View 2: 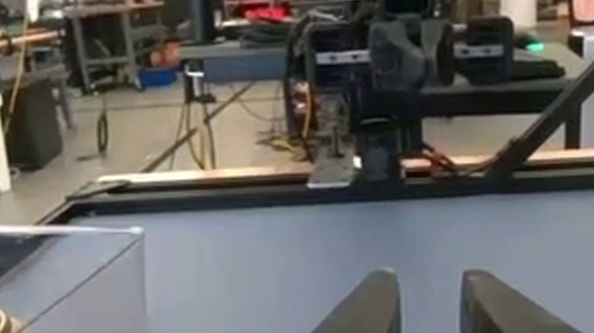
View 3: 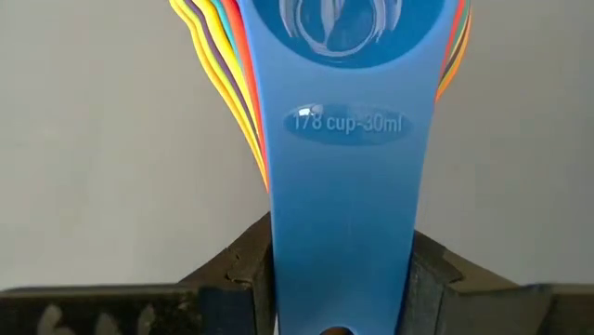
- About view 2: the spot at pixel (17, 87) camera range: 4.36 m.
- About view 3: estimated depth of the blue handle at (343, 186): 0.07 m.
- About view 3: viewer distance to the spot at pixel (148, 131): 0.21 m.
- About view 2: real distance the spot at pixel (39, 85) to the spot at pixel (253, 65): 3.80 m.
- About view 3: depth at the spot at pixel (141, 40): 0.21 m.
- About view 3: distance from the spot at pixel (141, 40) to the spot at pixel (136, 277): 0.17 m.
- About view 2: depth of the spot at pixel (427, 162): 0.80 m.
